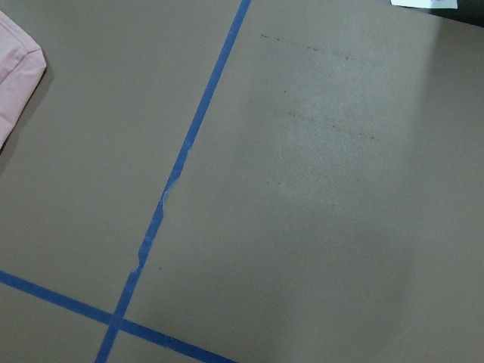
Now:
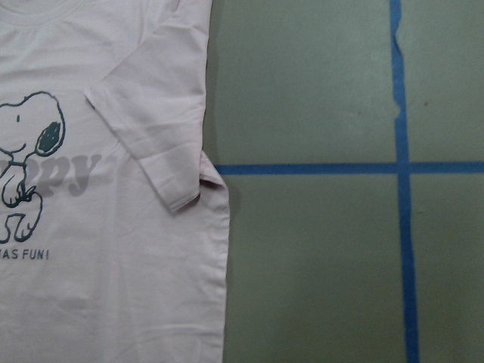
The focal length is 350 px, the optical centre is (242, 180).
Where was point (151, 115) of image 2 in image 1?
out of view
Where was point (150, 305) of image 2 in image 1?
out of view
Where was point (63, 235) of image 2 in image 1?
out of view
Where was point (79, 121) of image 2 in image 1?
out of view
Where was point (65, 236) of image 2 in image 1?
out of view
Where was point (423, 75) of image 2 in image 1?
[170, 241]
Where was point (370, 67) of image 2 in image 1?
[133, 216]
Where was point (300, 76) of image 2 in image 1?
[74, 199]
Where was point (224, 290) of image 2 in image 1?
out of view
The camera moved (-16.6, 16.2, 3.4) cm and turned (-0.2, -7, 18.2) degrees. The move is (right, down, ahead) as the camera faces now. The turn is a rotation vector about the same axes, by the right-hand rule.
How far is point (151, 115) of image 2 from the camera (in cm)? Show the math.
Match in image 1: out of view, so can't triangulate
Depth by eye ≈ 36.1 cm
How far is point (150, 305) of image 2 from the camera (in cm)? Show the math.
Match in image 1: out of view, so can't triangulate
Depth by eye ≈ 32.1 cm
